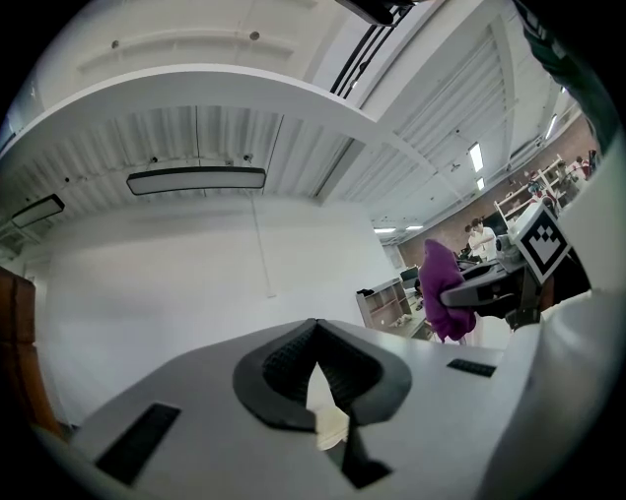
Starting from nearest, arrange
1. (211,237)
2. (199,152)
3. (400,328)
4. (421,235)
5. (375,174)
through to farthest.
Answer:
(199,152) < (211,237) < (400,328) < (375,174) < (421,235)

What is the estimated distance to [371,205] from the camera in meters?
2.974

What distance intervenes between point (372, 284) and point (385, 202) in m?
2.039

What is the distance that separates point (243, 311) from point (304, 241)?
3.335 ft

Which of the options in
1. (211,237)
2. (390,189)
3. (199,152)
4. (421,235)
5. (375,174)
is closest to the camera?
(199,152)

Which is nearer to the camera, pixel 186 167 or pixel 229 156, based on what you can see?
pixel 186 167

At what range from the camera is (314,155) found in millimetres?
1510

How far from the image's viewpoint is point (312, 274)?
165.4 cm

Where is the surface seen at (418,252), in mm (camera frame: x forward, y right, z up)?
(5559, 4479, -112)

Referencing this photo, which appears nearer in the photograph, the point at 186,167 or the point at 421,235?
the point at 186,167

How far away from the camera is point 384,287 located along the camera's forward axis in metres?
1.892

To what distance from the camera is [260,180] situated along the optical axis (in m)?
1.181

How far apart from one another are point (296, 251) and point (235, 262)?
2.185ft

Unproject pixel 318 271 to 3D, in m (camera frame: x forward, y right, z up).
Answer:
(1.707, 0.068, -0.246)

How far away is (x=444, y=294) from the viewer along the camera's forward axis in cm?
17.3

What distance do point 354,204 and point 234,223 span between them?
202.0 cm

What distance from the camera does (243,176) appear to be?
1080mm

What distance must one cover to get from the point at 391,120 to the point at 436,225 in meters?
5.921

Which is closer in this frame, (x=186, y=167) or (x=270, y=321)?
(x=186, y=167)

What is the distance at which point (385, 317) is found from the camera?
185.2cm

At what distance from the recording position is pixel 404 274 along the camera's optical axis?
3556 millimetres

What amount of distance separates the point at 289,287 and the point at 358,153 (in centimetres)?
162.0

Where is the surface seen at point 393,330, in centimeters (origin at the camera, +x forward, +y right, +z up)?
(162.3, 102.2, -102.3)
